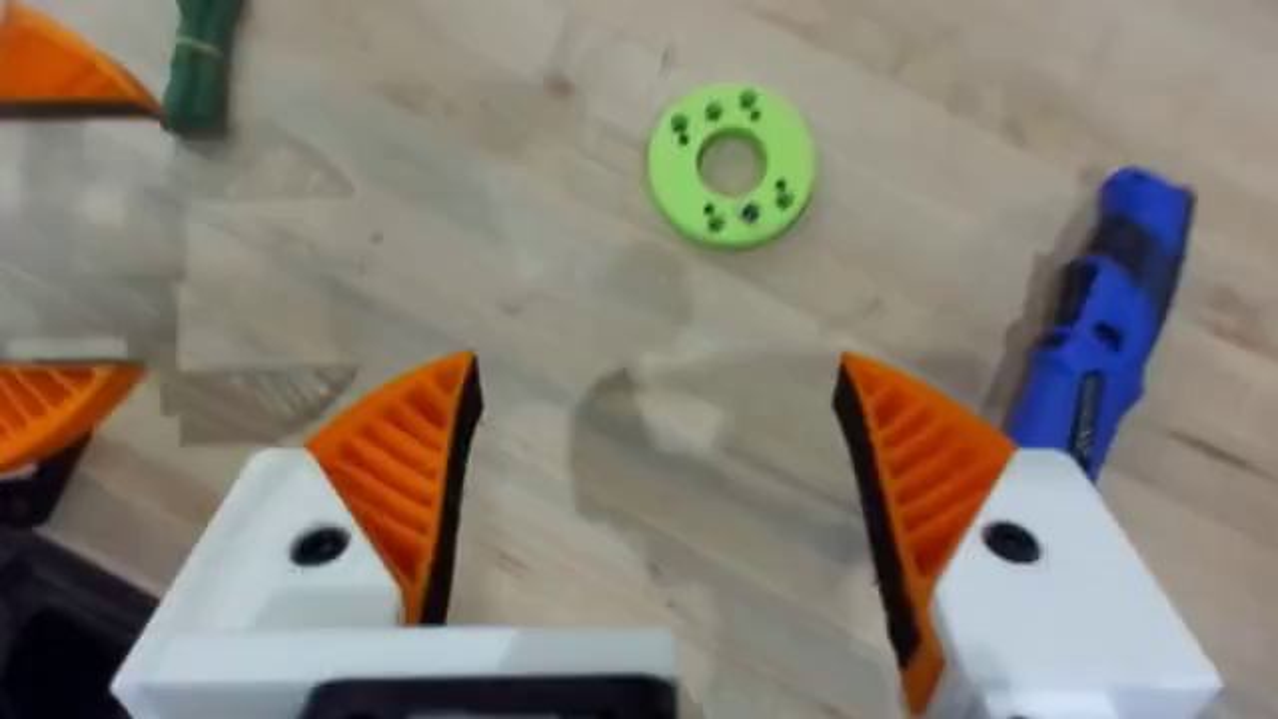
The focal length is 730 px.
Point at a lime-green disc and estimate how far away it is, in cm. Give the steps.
Pixel: (729, 164)
Opposite edges: (647, 165), (813, 165)
Size in pixels = 813 − 647 = 166 px
Actual size ≈ 8.8 cm
Distance = focal length × actual size / size in pixels = 730 × 8.8 / 166 = 38.7 cm
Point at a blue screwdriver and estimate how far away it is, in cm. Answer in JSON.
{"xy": [1109, 318], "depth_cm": 36.5}
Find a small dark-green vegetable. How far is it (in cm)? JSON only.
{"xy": [200, 72], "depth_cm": 39.8}
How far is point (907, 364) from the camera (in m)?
0.403
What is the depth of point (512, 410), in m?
0.409
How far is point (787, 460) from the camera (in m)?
0.404
